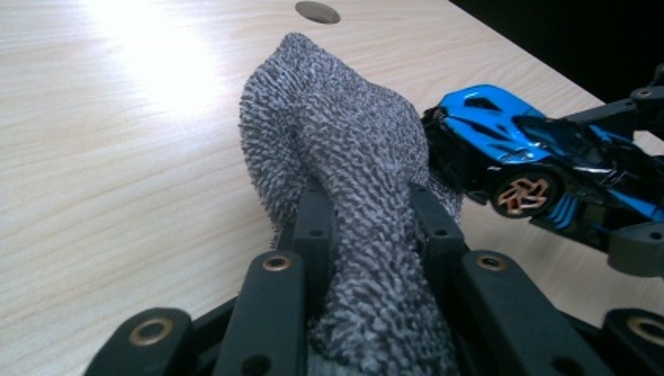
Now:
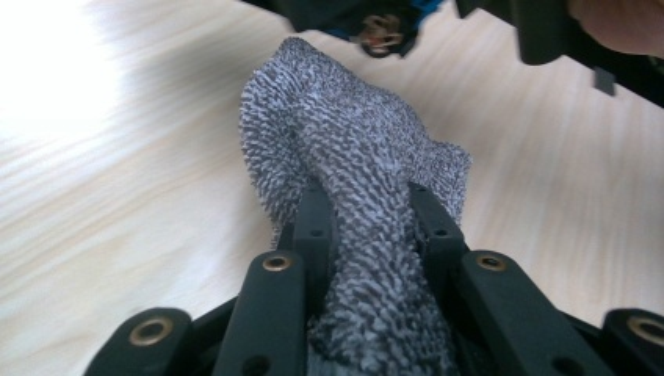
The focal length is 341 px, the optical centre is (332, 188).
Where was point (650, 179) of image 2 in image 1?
out of view
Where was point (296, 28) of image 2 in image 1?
moved
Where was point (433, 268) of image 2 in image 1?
on the gripper
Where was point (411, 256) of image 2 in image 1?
on the gripper
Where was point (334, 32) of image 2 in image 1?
moved
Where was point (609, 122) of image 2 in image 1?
out of view
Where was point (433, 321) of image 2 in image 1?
on the gripper
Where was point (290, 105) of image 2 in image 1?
moved
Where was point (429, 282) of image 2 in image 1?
on the gripper
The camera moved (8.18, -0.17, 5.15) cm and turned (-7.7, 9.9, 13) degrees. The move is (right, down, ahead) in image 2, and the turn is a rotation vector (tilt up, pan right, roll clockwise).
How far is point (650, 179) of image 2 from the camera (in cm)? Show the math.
Match in image 1: out of view, so can't triangulate
Depth by eye ≈ 25.6 cm
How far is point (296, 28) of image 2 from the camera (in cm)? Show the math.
Match in image 1: it moved, so can't triangulate
Depth by eye ≈ 13.3 cm
